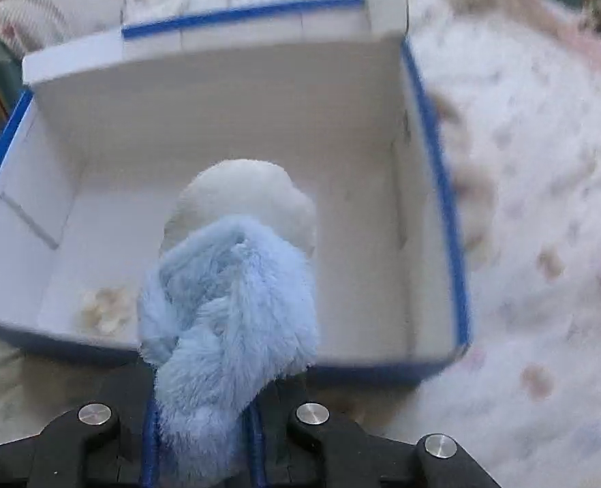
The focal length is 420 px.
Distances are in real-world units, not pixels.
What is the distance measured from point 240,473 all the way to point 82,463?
0.04 metres

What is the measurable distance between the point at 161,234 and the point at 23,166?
14.3cm

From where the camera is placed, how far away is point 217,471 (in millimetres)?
82

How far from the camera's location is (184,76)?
31.4cm

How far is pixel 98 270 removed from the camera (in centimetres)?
34.7

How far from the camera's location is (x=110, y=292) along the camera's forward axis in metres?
0.32

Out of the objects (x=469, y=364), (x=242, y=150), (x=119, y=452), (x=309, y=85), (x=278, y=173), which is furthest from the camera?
(x=242, y=150)

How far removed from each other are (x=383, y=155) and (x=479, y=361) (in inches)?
7.89

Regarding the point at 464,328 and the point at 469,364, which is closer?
the point at 464,328

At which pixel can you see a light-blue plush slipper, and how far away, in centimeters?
[229, 309], 9.4 centimeters

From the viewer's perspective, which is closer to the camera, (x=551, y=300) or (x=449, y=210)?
(x=449, y=210)

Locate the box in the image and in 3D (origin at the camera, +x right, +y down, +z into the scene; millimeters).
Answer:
(447, 200), at (81, -22, 219)

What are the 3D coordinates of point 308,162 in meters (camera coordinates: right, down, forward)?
(0.008, -0.075, 0.384)

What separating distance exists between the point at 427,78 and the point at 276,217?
59.9 cm

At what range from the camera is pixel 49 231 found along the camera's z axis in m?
0.35

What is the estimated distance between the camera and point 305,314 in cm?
9.8

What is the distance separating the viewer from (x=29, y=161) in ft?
1.03

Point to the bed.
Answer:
(583, 302)

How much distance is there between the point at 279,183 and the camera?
12.2 centimetres

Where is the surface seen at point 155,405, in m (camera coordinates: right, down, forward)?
(-0.030, 0.036, 0.082)
